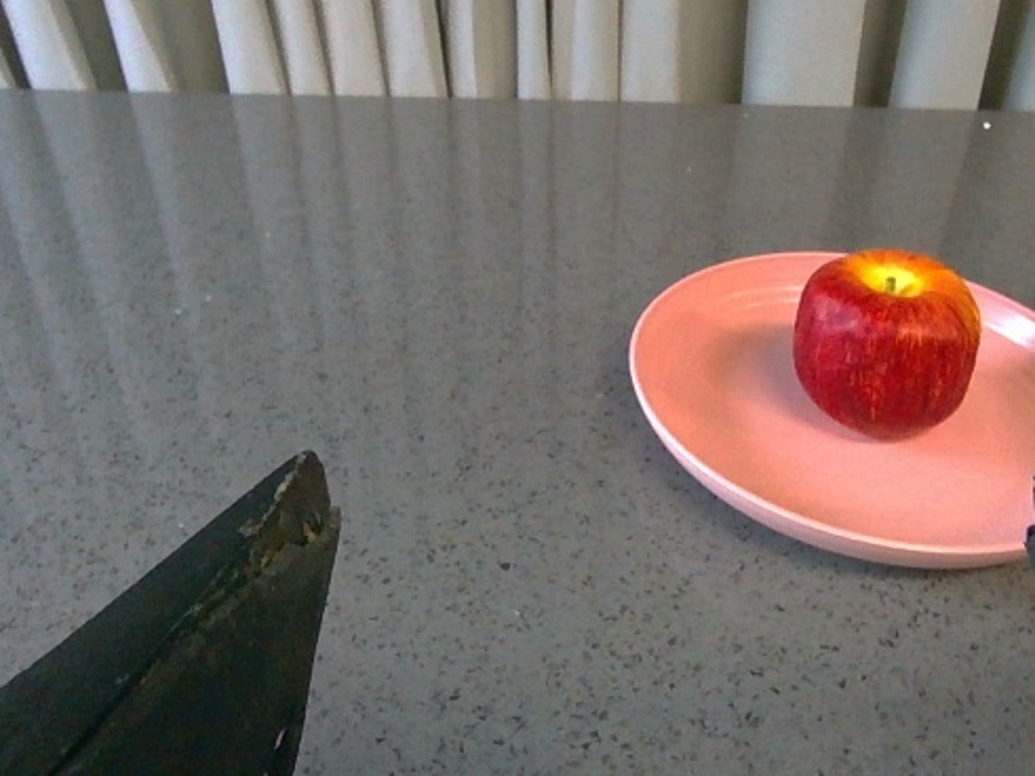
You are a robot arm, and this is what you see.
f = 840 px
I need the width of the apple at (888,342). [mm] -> Around 66 mm, I'd say.
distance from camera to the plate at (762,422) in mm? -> The plate at (762,422) sits about 349 mm away.
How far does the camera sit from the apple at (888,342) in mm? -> Estimated at 302 mm.
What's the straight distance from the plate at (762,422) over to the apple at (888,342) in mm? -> 69 mm or so.
